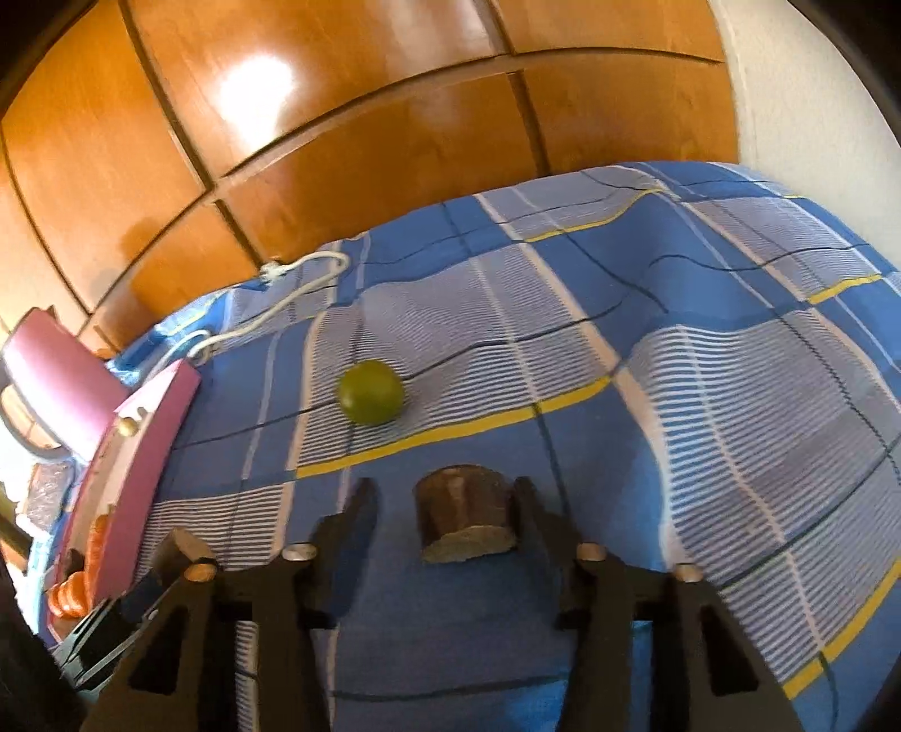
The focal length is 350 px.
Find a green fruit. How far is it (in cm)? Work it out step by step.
Pixel: (370, 389)
Endpoints: (340, 406), (400, 380)
Size in the image = sqrt((400 - 340)**2 + (406 - 380)**2) = 65 px
True size ~ 3.2 cm
Distance = focal length * true size / size in the image = 350 * 3.2 / 65 = 17.2 cm
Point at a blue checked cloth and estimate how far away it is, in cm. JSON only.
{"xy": [677, 344], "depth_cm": 11.9}
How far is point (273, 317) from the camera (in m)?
0.29
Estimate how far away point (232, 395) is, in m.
0.24
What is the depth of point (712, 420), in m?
0.10
